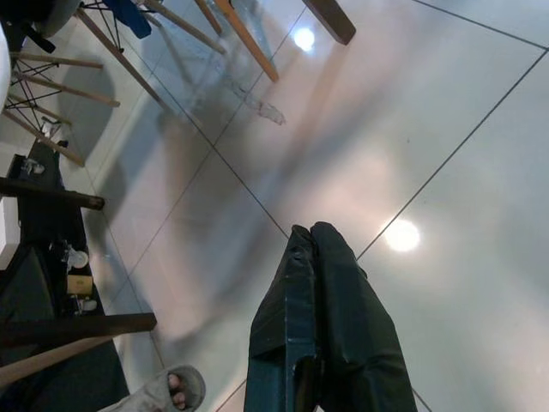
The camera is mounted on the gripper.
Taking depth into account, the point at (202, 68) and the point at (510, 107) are 84.5cm apart.
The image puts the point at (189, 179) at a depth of 104.0cm.
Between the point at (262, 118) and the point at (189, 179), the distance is 30.0cm.
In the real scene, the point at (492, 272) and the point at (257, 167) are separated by 55.6cm, point to point.
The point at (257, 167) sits 88.8cm from the camera.
